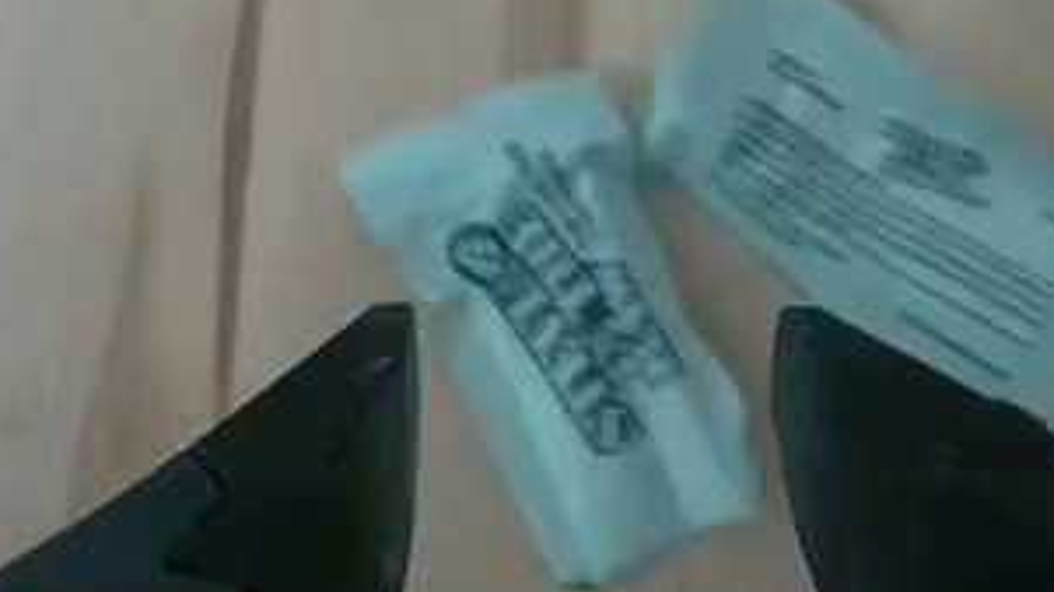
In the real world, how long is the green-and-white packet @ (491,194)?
~5.8 centimetres
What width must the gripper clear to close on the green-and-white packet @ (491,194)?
~2.9 centimetres
